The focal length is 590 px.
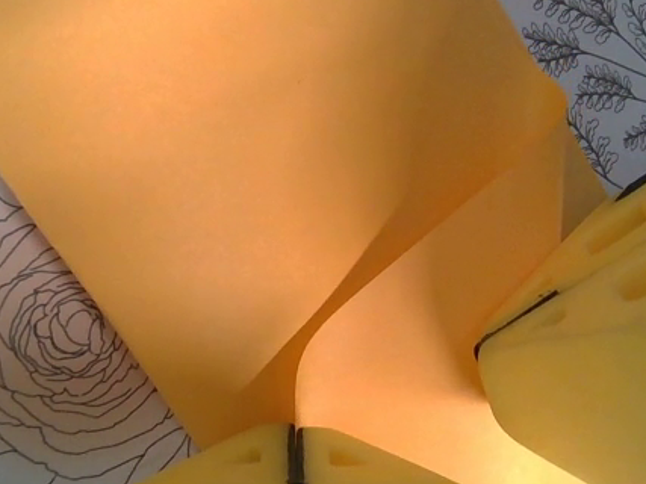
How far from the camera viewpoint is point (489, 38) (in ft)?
0.38

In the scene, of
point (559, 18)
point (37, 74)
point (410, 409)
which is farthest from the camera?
point (559, 18)

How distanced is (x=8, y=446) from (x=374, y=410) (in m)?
0.06

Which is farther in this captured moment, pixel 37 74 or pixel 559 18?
pixel 559 18

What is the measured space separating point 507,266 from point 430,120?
31mm

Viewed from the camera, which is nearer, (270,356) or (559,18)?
(270,356)

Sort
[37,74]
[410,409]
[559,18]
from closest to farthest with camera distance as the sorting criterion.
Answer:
[37,74]
[410,409]
[559,18]

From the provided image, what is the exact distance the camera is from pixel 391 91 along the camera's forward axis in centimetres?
10.6

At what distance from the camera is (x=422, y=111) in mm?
108

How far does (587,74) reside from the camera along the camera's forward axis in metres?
0.13

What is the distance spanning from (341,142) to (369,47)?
1.8 centimetres

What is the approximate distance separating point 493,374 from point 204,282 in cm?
4.6

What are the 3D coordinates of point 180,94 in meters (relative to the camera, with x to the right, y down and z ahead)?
(-0.022, -0.023, 0.089)

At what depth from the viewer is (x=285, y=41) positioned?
0.318 ft

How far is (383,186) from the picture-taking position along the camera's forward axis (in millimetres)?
104

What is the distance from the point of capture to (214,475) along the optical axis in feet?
0.24

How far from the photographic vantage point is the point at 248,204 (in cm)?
9.3

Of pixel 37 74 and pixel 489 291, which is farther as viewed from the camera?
pixel 489 291

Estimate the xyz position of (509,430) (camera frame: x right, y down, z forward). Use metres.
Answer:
(0.029, 0.029, 0.093)

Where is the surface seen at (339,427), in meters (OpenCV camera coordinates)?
(0.003, 0.030, 0.096)

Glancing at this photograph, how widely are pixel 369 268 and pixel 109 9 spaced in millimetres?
58

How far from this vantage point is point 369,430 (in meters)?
0.10
